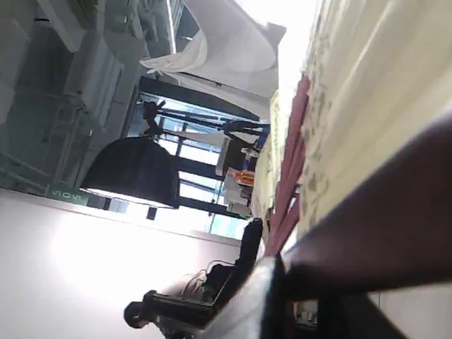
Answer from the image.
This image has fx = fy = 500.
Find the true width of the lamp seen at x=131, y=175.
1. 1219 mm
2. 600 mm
2.
